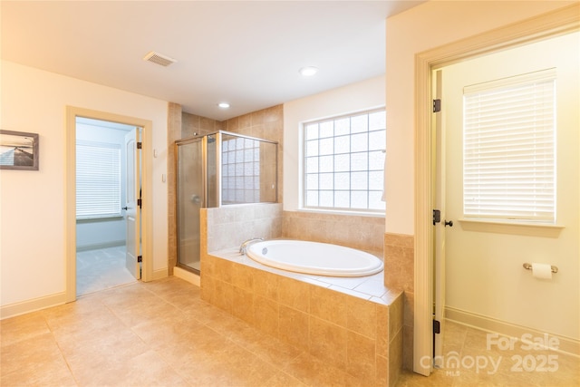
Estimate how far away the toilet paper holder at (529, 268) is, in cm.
188.7
